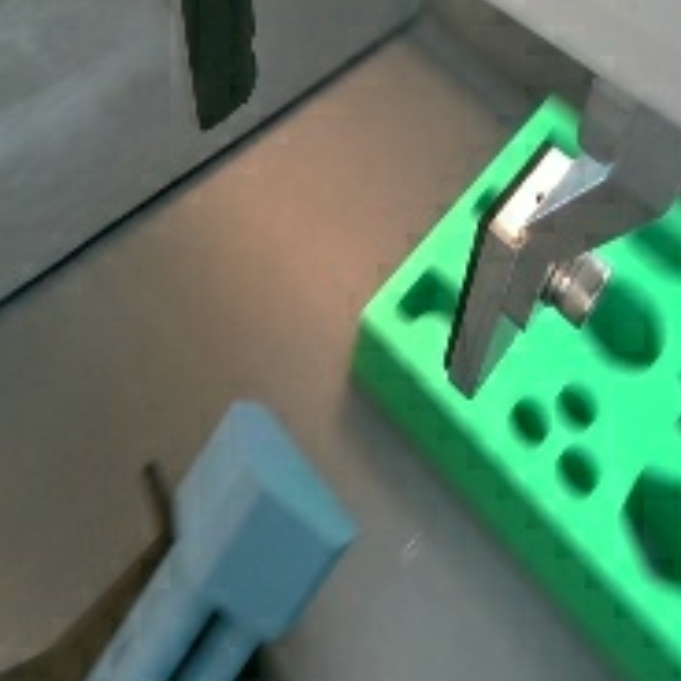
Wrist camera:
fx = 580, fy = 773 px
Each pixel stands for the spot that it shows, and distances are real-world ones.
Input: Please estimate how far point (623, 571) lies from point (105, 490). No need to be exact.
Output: Around 0.29 meters, point to point.
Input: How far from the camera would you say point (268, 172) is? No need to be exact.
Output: It's roughly 0.46 meters from the lens.
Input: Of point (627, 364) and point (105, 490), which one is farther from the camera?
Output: Probably point (627, 364).
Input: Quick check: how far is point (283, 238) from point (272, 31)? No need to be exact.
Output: Approximately 0.14 meters.
